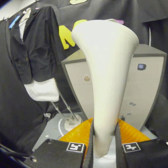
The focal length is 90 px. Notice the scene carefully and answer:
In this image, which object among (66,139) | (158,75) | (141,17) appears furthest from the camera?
(141,17)

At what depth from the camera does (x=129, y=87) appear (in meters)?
0.45

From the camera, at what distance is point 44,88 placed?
1.979ft

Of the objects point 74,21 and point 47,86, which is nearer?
point 47,86

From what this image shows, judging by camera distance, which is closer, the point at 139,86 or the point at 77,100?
the point at 139,86

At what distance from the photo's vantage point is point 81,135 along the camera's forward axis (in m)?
0.10

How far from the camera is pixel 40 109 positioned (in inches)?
60.66

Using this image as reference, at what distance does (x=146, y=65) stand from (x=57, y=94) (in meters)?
0.56

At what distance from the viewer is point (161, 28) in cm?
38.4

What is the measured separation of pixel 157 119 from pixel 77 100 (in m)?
0.91

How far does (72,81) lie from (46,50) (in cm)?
27.5

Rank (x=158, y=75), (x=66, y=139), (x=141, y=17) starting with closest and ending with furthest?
(x=66, y=139), (x=158, y=75), (x=141, y=17)

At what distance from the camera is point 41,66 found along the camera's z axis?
536 millimetres

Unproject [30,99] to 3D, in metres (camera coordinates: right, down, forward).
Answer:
(-0.917, 0.287, 1.362)

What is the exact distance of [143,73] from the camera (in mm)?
377

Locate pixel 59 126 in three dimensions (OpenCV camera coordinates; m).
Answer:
(-0.411, 0.733, 1.264)

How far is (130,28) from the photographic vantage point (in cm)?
66.3

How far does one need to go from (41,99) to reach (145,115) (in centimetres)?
83.1

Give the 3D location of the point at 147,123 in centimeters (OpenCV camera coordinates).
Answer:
(78.7, 61.3, 89.5)

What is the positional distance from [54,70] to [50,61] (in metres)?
0.07

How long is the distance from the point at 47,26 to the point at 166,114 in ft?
4.17

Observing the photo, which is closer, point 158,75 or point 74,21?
point 158,75

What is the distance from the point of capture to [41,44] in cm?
48.4
